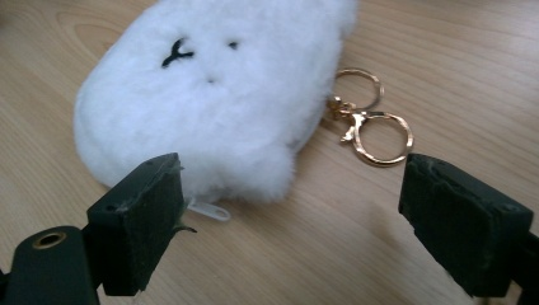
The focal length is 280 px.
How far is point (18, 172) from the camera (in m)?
0.158
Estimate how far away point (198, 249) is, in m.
0.123
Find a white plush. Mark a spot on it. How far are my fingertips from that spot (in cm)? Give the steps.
Where the fingertips would meet: pixel (290, 168), depth ~ 11.2 cm
White plush: pixel (218, 95), depth ~ 11.7 cm
Ahead = object depth - fingertip depth = 11.7 - 11.2 = 0.5 cm
Right of the fingertips ~ -3.0 cm
Down from the fingertips ~ -3.0 cm
Total distance = sqrt(ahead**2 + right**2 + down**2) = sqrt(0.5**2 + (-3.0)**2 + (-3.0)**2) = 4.3 cm
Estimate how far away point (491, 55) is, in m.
0.146
